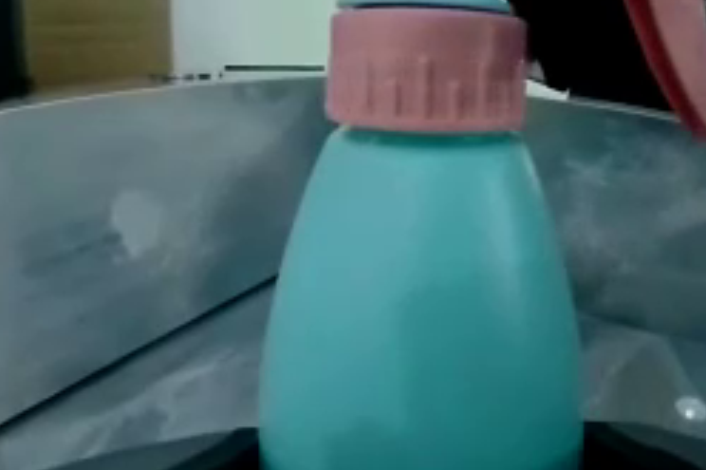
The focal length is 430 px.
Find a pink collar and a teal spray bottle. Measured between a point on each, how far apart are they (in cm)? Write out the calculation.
Pink collar: pixel (425, 66), depth: about 5.8 cm
Teal spray bottle: pixel (419, 403), depth: about 5.8 cm
Offset in the image plane: about 4.8 cm
Depth offset = 5.8 - 5.8 = 0.0 cm
Straight-line distance = sqrt(offset in the image plane^2 + depth offset^2) = sqrt(4.8^2 + 0.0^2) = 4.8 cm
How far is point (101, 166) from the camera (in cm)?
16.5
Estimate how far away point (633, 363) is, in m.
0.21
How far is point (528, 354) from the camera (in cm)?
6.2
